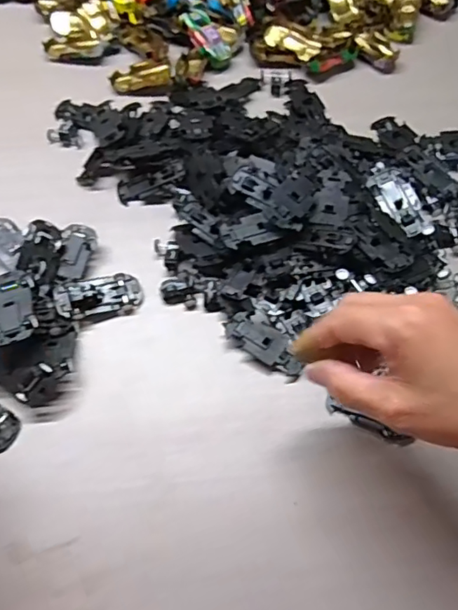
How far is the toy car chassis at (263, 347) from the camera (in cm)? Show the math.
Opposite edges: (227, 319), (302, 370)
Physical size ≈ 6.9 cm
Size in the image = √((302 − 227)² + (370 − 319)²) = 91 px
Focal length ≈ 540 px
Distance = focal length × physical size ÷ size in the image = 540 × 6.9 ÷ 91 = 40.9 cm
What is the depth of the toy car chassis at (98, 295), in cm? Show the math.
Opposite edges: (55, 307), (143, 292)
Physical size ≈ 7.1 cm
Size in the image = √((143 − 55)² + (307 − 292)²) = 89 px
Distance = focal length × physical size ÷ size in the image = 540 × 7.1 ÷ 89 = 43.1 cm
